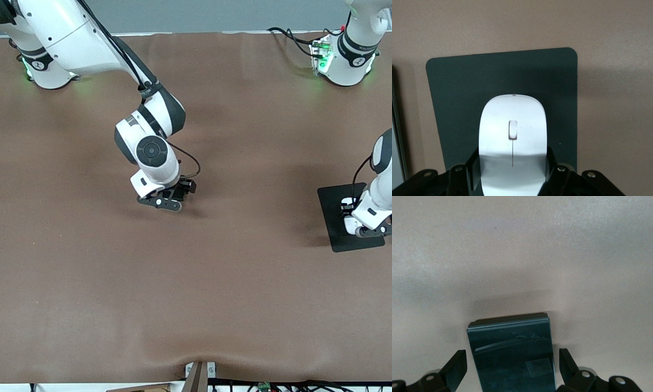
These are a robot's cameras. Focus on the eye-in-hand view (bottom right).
Does the black phone at (512, 355) or pixel (599, 384) sit farther from the camera?

black phone at (512, 355)

Looking at this photo, what's the depth of pixel (572, 221) (cm)? Leave out the unit.

12.3

Say whether pixel (622, 215) is located less than 20 centimeters from the camera that shot this.

yes

Say how far pixel (522, 224) is from the black phone at (512, 355). [cm] Leave out the unit.

10.8

Depth check: which is nearer the camera, pixel (522, 224) or pixel (616, 353)?

pixel (522, 224)

